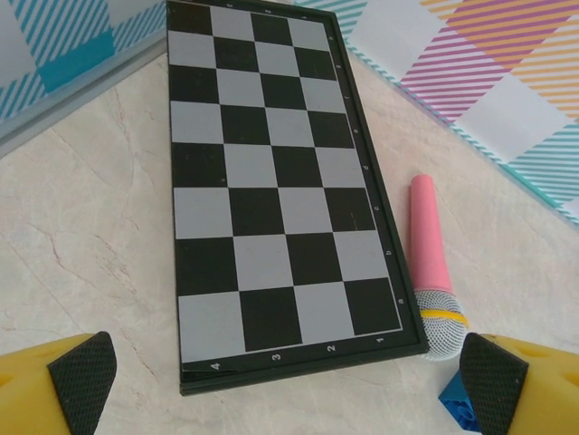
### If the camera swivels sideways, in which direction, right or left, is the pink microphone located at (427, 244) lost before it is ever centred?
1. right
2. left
2

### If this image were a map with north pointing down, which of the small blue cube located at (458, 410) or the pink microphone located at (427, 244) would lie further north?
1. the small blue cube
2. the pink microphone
1

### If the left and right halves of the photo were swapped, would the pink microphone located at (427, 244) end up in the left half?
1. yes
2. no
1

